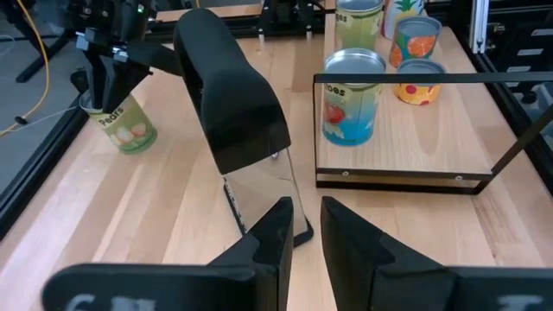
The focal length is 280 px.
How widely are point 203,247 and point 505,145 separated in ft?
1.42

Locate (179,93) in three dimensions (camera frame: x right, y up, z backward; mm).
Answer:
(-193, 125, -539)

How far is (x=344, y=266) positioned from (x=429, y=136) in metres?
0.34

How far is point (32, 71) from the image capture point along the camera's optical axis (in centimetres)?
224.2

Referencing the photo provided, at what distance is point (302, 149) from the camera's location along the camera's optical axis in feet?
1.39

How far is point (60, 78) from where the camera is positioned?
85.21 inches

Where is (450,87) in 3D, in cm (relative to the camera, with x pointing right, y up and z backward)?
(25.1, 10.3, -40.6)

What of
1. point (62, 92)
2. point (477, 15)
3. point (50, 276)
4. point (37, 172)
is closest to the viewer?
point (50, 276)

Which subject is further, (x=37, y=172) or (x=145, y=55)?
(x=37, y=172)

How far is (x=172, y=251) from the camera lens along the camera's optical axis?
0.34 m

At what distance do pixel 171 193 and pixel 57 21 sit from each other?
23.9 centimetres

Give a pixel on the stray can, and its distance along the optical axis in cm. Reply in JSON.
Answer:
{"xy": [123, 123], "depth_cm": 40.9}

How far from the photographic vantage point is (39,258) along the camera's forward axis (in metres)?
0.35

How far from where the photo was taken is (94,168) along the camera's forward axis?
439 millimetres

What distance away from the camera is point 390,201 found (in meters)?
0.35

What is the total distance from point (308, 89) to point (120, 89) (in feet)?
0.98

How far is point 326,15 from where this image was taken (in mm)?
594
